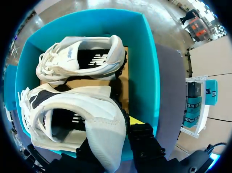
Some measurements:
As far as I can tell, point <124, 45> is 22.3 cm from the camera.
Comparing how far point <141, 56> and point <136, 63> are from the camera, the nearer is point <141, 56>.
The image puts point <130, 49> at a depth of 20.1 cm.
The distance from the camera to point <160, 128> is 25.9 cm.
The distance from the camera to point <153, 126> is 10.1 cm.
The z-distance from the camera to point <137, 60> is 16.1 cm.
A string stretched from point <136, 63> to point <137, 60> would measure 0.7 cm.
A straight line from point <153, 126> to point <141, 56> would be 12.9 cm long.
